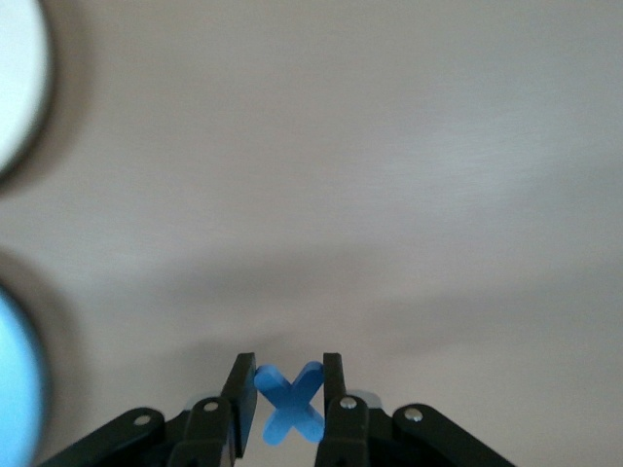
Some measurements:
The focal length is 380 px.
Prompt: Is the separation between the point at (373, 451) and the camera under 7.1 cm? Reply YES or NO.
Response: NO.

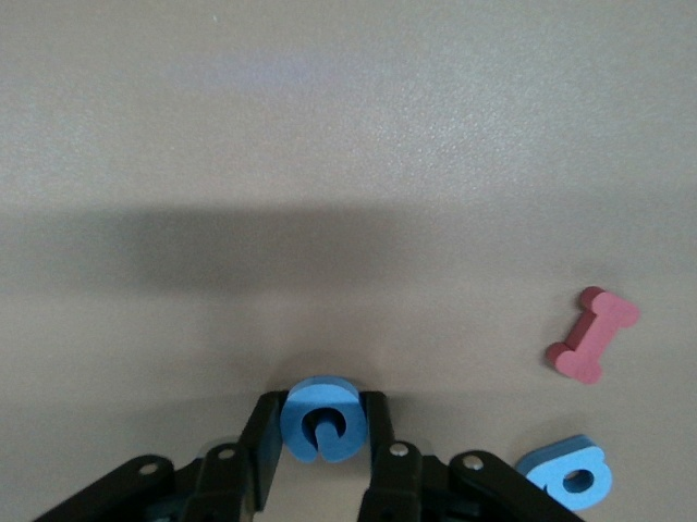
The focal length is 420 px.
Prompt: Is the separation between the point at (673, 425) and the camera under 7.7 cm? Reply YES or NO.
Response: NO.

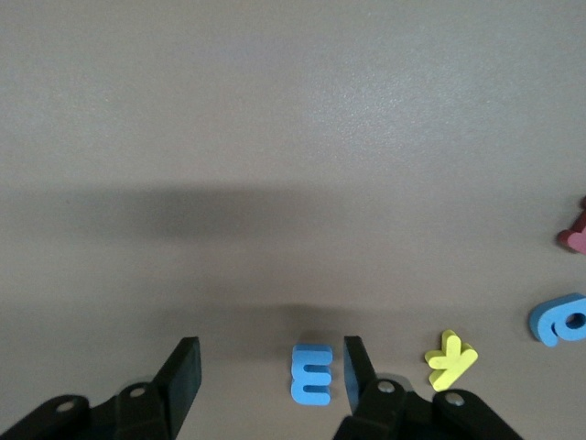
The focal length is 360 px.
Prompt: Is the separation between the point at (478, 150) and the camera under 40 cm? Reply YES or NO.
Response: YES.

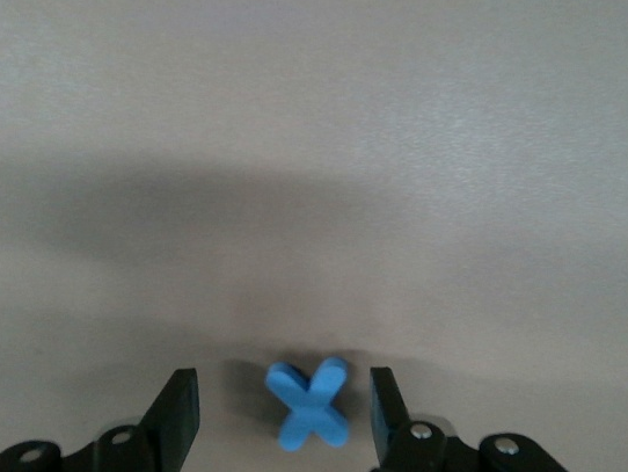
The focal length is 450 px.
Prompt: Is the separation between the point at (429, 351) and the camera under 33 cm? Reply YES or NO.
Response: YES.

